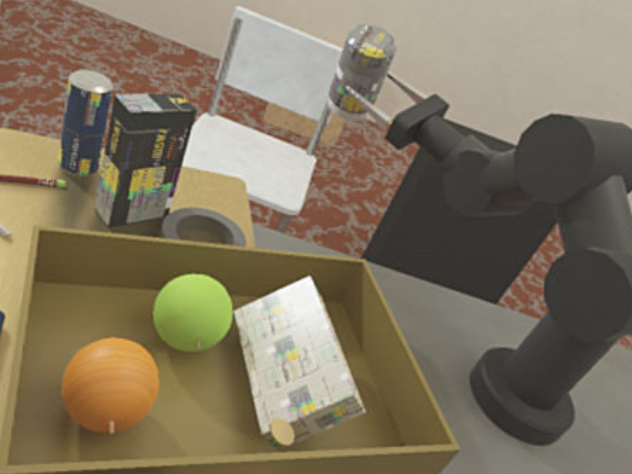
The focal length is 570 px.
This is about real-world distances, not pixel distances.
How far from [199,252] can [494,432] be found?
1.302ft

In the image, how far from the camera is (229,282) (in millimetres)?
673

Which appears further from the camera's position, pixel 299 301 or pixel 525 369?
pixel 525 369

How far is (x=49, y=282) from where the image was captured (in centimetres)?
60.0

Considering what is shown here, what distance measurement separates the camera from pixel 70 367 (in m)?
0.47

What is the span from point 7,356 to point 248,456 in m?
0.25

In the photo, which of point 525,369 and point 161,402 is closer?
point 161,402

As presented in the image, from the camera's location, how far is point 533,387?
2.190 feet

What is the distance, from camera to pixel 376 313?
67.3 centimetres

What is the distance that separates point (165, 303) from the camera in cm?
55.6

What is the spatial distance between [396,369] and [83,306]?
0.34m

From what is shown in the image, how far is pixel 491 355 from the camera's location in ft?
2.39

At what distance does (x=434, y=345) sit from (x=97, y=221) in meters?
0.46

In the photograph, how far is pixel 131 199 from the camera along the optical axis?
2.294 feet

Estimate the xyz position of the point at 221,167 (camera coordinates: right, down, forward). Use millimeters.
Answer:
(-298, -219, 1783)

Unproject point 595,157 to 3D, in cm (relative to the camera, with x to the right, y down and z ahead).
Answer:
(27.9, -8.0, 58.0)
